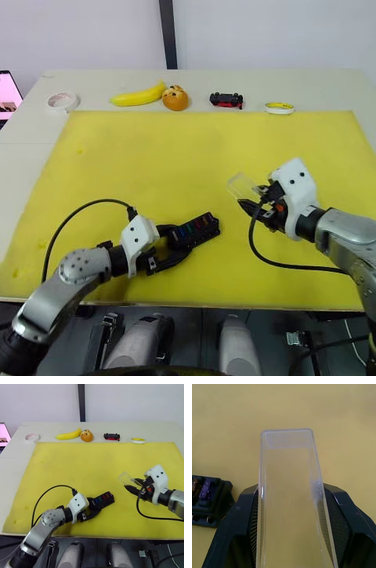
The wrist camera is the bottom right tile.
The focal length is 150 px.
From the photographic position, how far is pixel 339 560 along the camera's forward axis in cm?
6.6

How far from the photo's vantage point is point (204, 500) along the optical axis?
0.420 feet

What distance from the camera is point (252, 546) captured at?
0.202 feet

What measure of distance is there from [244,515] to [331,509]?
42 millimetres

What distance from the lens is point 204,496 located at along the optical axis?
128 millimetres

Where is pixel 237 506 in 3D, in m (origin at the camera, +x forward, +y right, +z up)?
(0.068, -0.022, -0.014)

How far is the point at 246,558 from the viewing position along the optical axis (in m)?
0.062

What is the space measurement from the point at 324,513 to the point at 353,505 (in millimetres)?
16

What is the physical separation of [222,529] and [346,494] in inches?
2.33

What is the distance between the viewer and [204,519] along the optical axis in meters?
0.133

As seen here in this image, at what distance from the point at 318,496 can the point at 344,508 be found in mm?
25

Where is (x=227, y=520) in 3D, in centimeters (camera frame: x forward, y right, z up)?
(6.2, -2.4, -1.9)

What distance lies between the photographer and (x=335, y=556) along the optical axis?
67 millimetres

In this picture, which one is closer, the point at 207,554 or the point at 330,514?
the point at 207,554

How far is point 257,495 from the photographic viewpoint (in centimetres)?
8.1

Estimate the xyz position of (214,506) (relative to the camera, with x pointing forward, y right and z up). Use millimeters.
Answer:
(130, -62, -27)

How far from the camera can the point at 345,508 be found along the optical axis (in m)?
0.068

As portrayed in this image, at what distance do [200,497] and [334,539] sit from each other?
114 mm
